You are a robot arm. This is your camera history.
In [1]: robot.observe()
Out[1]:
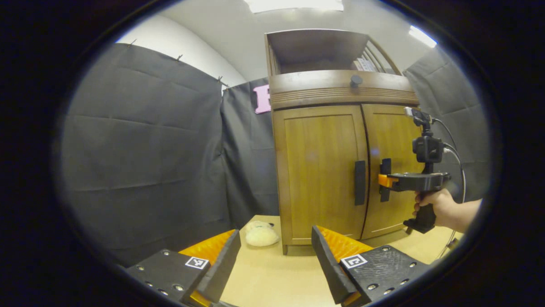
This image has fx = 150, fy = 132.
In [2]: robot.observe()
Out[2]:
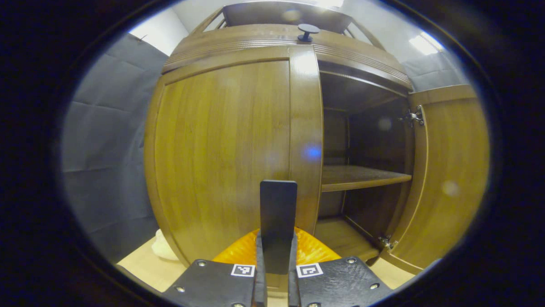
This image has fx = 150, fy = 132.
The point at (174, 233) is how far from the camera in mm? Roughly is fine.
179 mm
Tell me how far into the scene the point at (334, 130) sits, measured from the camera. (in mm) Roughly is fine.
569 mm
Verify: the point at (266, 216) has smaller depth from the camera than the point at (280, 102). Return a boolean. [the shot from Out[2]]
true
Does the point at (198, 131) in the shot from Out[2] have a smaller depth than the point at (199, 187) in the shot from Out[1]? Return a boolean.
true
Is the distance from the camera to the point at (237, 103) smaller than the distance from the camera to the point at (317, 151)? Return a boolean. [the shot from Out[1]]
false
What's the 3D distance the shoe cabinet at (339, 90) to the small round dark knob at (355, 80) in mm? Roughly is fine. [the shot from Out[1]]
74 mm
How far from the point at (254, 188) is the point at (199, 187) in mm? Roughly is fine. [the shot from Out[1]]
493 mm
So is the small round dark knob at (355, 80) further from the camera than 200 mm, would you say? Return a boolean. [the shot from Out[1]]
true
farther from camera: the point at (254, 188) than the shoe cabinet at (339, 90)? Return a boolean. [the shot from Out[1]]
true
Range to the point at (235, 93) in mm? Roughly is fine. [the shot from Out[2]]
156 mm
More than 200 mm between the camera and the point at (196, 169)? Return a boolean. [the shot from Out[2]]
false
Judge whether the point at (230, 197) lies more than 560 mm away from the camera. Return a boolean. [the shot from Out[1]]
true
